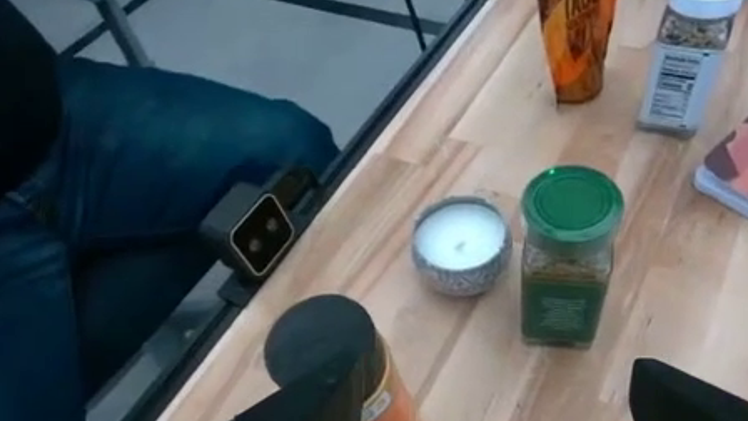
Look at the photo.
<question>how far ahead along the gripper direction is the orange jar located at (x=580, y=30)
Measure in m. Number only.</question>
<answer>0.335</answer>
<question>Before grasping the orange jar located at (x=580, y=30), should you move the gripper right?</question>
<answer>Yes</answer>
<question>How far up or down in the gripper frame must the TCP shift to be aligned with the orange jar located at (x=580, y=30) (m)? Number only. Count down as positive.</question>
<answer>-0.092</answer>
